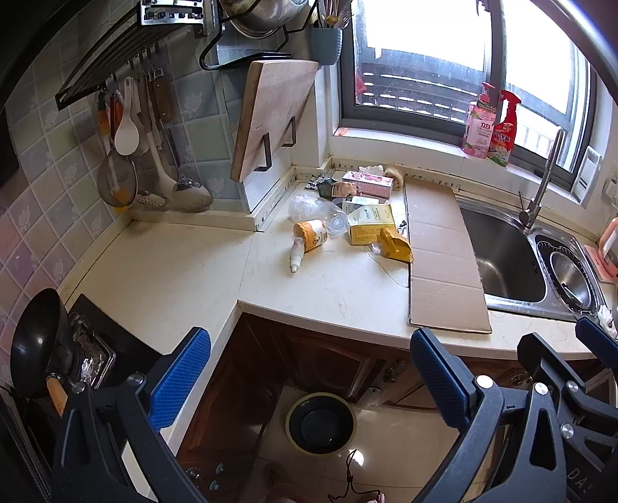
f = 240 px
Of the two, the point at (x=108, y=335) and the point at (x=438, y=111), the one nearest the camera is the point at (x=108, y=335).
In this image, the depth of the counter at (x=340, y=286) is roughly 15.7 in.
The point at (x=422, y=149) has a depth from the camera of 23.1 in.
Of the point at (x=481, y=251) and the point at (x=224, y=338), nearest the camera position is the point at (x=224, y=338).
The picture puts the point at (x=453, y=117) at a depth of 23.1 in.
